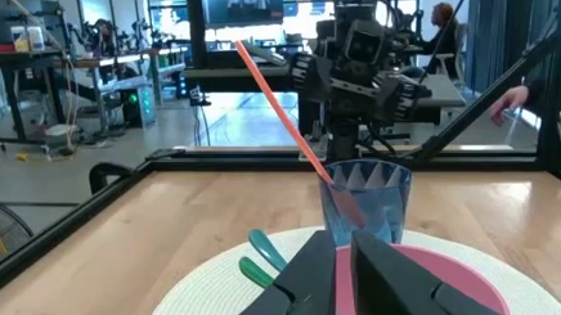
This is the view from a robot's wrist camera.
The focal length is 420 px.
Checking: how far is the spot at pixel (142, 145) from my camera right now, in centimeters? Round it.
~450 cm
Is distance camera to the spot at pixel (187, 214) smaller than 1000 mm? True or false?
true
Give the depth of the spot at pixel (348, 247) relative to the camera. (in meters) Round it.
~0.34 m
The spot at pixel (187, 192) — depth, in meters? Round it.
~0.69 m
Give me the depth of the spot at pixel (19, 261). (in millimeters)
~477 mm
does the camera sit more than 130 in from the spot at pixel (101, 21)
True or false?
true
